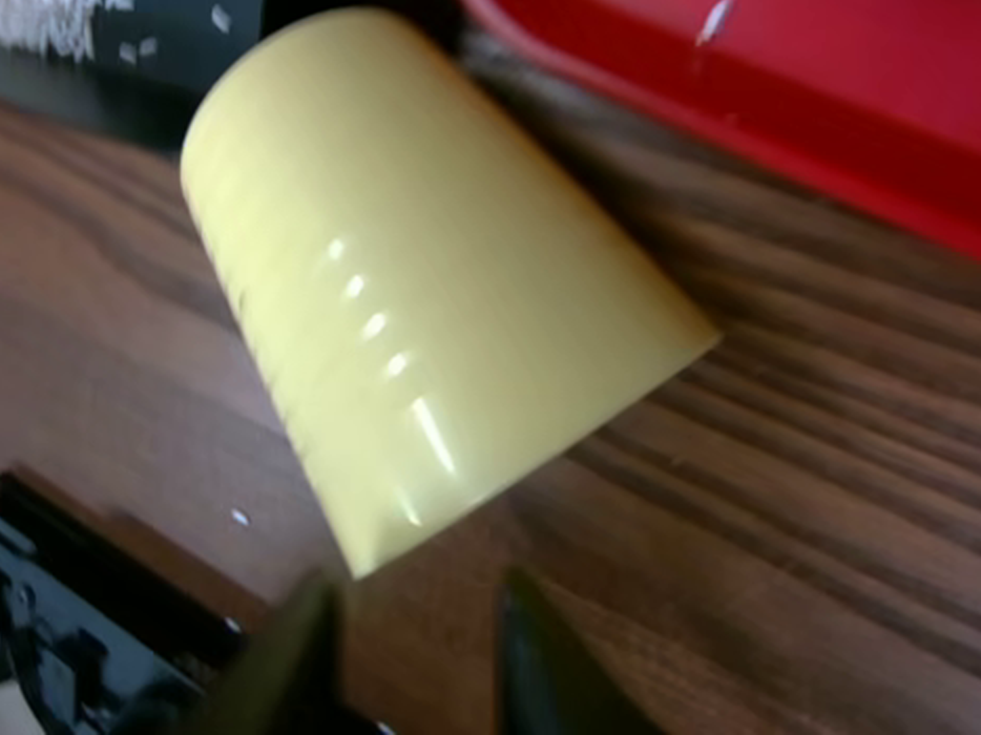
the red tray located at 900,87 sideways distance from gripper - 0.079 m to the right
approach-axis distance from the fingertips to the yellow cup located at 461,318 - 0.019 m
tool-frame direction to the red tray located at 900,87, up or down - up
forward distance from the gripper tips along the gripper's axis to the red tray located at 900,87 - 0.048 m
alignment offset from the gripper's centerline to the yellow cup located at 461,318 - 0.006 m to the right, 0.035 m up
